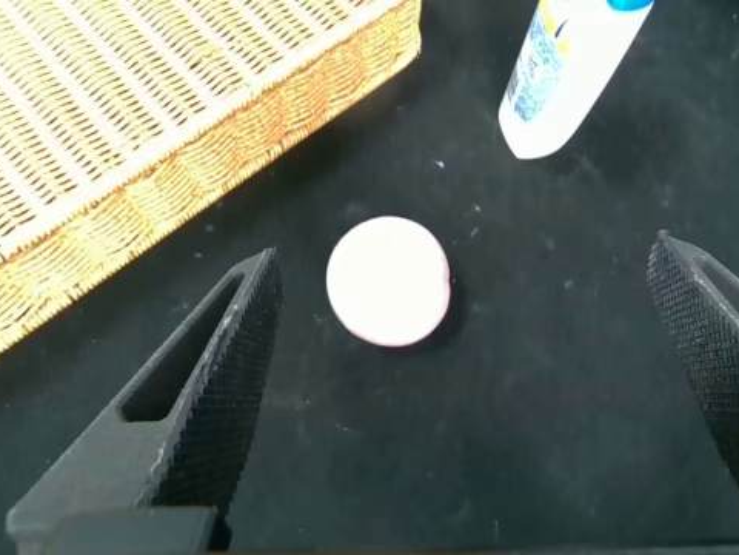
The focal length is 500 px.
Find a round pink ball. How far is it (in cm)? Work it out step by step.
Location: (387, 279)
Edges: (388, 216), (388, 346)
Apparent span = 346 - 216 = 130 px
Real span ≈ 6.7 cm
Distance = focal length · real span / apparent span = 500 · 6.7 / 130 = 25.8 cm
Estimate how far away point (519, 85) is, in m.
0.293
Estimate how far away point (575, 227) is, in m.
0.315
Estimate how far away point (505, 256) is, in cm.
30.4
